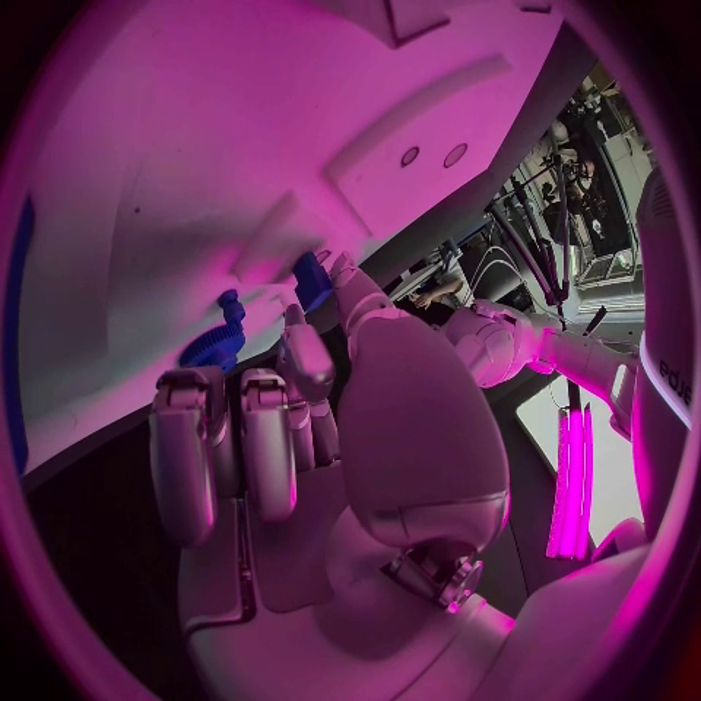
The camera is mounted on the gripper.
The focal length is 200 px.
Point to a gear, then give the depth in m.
[216, 346], 0.134 meters

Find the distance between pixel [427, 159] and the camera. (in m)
0.093 meters.

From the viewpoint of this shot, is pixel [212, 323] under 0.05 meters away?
No.

